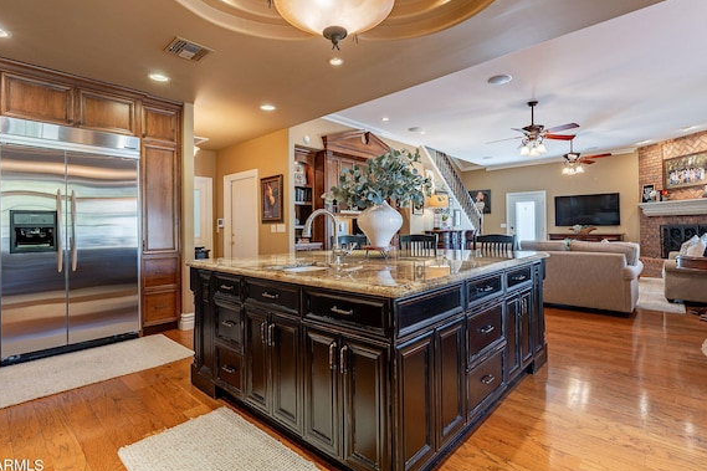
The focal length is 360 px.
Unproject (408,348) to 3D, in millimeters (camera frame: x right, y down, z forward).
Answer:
(221, 457, 1462)

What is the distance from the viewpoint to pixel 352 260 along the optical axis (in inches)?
98.2

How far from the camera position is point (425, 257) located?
8.40ft

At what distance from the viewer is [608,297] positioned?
4.41m

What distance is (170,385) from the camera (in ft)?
8.77

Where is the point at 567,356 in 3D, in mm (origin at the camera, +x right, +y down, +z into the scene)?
(1853, 1042, 3140)

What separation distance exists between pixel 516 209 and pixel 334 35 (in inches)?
408

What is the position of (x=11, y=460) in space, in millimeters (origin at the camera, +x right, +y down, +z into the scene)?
(-1733, 1137, 1833)

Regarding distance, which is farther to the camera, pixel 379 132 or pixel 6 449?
pixel 379 132

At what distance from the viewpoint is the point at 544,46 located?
3.69 m

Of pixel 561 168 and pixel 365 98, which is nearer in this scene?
pixel 365 98

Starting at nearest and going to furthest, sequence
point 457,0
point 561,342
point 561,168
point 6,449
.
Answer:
point 6,449
point 457,0
point 561,342
point 561,168

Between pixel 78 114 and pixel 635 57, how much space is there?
5952 mm

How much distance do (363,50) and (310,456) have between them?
289cm

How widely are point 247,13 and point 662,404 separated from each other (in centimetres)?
383

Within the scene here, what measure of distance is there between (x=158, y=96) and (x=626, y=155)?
10423 mm

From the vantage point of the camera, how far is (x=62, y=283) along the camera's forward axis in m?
3.30

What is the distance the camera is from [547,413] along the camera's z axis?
86.7 inches

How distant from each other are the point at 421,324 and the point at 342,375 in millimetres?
416

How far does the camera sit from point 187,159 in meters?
4.20

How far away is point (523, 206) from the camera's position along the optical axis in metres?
10.7

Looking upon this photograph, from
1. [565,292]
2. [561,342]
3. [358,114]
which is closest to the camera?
[561,342]

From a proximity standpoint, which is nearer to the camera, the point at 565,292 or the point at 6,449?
the point at 6,449
